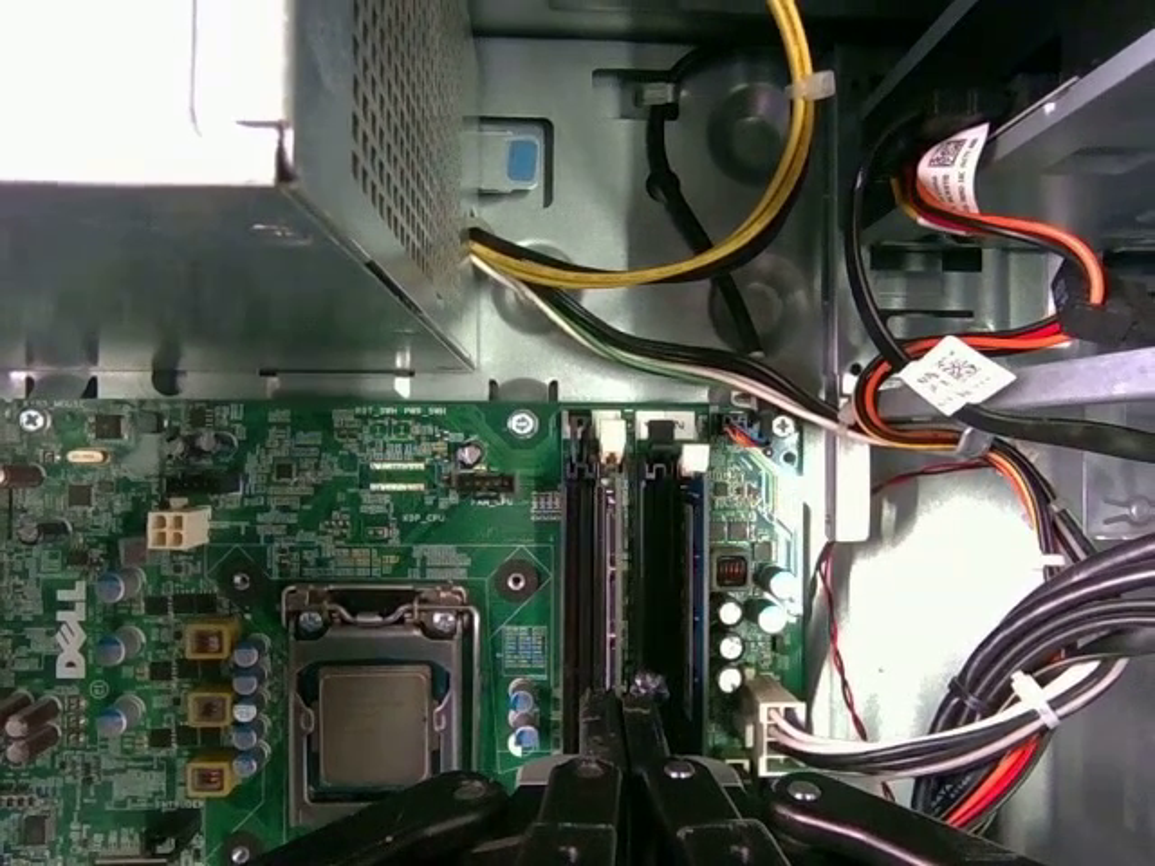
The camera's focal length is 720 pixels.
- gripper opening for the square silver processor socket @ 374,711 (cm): 3
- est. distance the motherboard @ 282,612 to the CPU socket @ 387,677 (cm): 3
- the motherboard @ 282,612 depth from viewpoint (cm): 19
